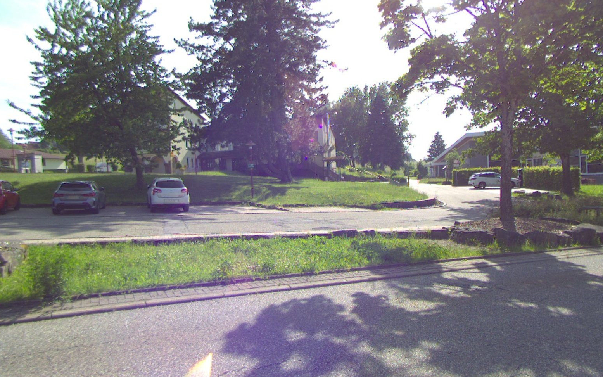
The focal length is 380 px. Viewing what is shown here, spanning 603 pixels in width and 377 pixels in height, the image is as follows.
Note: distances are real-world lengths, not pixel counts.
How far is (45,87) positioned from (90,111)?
2.44 metres

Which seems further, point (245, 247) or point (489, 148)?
point (489, 148)

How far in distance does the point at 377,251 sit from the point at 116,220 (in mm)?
10360

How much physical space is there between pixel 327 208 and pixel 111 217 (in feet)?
32.7

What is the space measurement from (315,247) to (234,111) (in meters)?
23.5

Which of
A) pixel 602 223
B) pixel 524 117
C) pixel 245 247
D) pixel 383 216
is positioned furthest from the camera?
pixel 524 117

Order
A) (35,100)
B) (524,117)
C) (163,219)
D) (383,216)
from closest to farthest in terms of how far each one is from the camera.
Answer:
(163,219) → (383,216) → (35,100) → (524,117)

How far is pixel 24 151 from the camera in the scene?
194 ft

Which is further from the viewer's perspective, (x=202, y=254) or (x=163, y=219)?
(x=163, y=219)

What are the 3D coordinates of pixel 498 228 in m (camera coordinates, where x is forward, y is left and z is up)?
(9.72, -4.91, -0.96)

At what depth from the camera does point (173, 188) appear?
700 inches

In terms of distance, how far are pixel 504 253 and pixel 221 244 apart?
6.11 meters

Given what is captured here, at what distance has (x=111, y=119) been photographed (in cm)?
2200

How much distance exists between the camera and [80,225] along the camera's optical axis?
1234 cm

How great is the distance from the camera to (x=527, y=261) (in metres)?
7.89

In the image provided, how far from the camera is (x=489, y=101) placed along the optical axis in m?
11.6

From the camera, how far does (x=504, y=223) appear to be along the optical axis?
10.5 metres

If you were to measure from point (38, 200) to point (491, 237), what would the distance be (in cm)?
2138

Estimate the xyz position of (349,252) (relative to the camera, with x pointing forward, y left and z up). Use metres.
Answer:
(7.22, -0.90, -1.16)

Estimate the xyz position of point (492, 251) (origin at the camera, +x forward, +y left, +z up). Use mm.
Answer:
(8388, -4112, -1315)

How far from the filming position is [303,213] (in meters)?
17.2

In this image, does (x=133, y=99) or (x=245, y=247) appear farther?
(x=133, y=99)

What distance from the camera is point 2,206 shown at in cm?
1593
